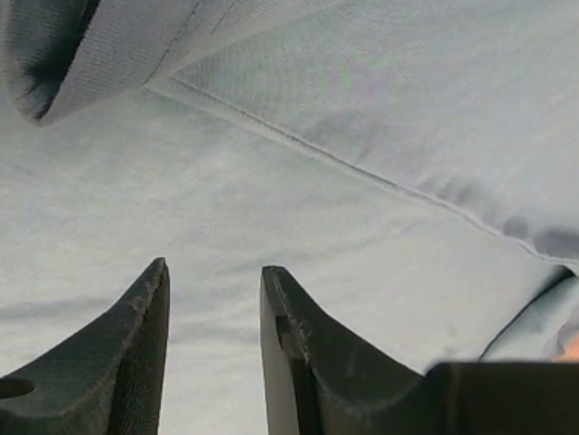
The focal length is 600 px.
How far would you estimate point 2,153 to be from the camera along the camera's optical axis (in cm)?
13.8

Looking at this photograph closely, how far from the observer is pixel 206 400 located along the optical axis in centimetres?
33.0

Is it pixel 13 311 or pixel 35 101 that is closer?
pixel 35 101

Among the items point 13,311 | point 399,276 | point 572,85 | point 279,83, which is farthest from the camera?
point 399,276

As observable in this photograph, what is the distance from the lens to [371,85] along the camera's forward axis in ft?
0.585

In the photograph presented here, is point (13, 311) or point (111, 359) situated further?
point (13, 311)

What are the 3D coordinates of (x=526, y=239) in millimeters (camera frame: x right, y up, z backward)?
(127, -12, -338)

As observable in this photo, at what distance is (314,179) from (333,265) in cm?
6.9

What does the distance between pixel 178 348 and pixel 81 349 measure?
184mm

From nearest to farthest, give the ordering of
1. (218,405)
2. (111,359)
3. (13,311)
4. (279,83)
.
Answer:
(111,359) < (279,83) < (13,311) < (218,405)

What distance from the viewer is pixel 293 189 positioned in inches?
8.09

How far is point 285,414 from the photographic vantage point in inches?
3.51

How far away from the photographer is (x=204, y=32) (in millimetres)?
110

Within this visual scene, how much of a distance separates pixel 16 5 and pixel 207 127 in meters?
0.072

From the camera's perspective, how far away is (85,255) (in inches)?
7.23

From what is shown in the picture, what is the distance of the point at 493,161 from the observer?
25.2 centimetres

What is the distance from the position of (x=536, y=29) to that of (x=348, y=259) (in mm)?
120

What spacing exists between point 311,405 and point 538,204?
0.271m

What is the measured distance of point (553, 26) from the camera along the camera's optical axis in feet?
0.643

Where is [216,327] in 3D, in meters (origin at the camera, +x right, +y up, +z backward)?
(-0.032, -0.048, -0.264)

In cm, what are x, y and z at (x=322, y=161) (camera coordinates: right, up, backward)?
(1.0, 1.9, -20.0)

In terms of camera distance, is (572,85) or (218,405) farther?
(218,405)

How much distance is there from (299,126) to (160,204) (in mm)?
48
